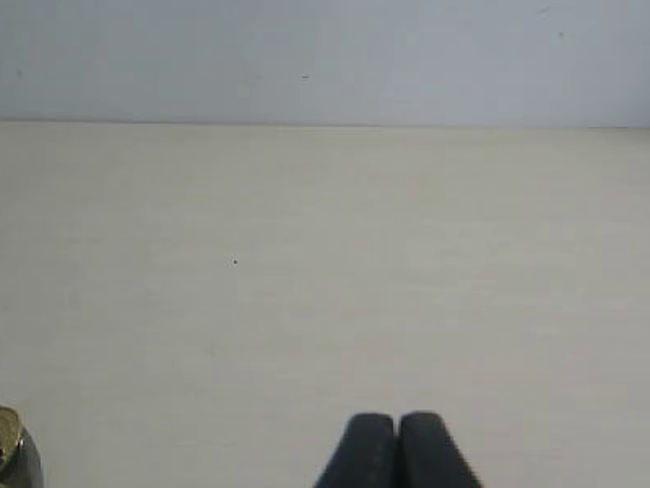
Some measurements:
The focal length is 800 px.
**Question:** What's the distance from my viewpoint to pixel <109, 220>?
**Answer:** Looks like 57.5 cm.

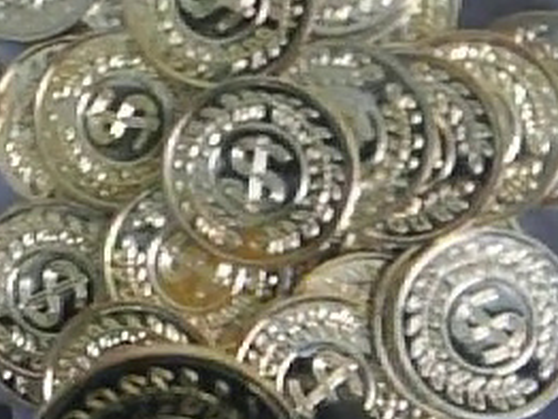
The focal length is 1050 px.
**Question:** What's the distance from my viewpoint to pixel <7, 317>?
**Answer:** Looks like 19.3 cm.

